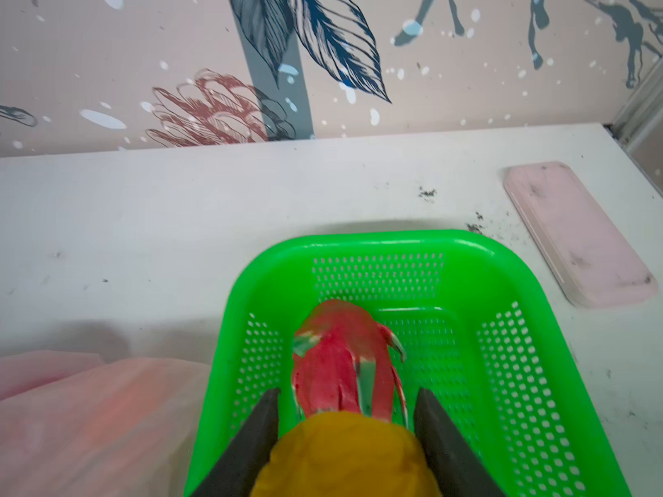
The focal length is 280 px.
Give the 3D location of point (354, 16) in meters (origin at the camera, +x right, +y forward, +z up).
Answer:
(0.033, 0.386, 0.305)

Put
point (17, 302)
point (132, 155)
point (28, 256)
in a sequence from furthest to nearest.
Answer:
point (132, 155)
point (28, 256)
point (17, 302)

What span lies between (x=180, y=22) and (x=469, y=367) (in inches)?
21.89

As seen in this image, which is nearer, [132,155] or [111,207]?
[111,207]

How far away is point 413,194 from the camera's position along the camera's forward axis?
42.0cm

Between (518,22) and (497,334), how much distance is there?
1.356 feet

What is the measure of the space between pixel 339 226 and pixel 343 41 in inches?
10.18

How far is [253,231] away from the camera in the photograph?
1.354 feet

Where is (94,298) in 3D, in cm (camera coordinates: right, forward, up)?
(-30.3, 38.0, -6.0)

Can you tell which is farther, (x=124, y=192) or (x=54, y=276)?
(x=124, y=192)

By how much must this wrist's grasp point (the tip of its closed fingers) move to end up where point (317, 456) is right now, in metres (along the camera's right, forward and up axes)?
(-0.008, -0.025, 0.001)

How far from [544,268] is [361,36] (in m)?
0.39

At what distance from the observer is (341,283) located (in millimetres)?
296

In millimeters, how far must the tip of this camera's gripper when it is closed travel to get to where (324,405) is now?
120

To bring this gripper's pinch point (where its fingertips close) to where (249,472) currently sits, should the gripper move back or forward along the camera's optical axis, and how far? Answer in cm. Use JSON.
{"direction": "back", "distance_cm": 3.4}

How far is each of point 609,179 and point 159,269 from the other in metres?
0.67

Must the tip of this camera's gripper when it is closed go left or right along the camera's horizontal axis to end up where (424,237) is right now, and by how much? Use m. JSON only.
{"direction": "right", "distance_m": 0.083}

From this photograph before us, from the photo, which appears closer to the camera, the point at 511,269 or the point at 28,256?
the point at 511,269

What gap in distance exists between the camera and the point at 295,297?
0.29m

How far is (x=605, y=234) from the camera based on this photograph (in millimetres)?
316

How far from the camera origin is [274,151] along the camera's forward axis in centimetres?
50.3

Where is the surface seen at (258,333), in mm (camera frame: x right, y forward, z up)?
(-65, 257, -71)

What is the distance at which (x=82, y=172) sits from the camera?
517mm

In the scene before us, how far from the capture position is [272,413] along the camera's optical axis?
0.263ft

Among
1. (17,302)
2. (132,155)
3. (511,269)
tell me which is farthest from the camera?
(132,155)

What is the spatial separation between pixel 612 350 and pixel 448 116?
1.295 ft

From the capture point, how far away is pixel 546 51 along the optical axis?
1.317 feet
